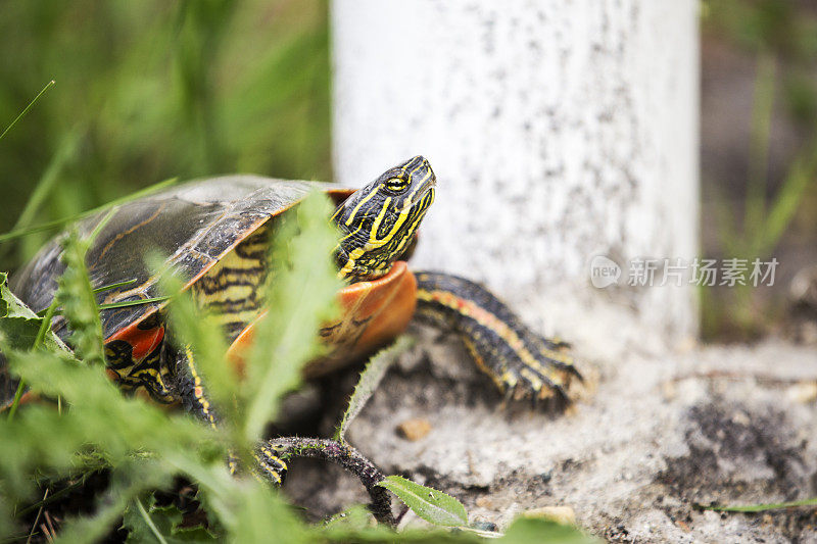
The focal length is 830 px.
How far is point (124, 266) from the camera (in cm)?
25.2
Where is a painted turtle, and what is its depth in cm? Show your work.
Location: (237, 275)
Edges: (20, 270), (560, 344)
Size in pixels = √((560 − 20)² + (344 − 270)²) = 545 px
Real size ≈ 17.1 cm
Depth = focal length × real size ÷ size in pixels = 830 × 17.1 ÷ 545 = 26.0 cm
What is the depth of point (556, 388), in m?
0.277
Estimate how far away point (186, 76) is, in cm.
33.9
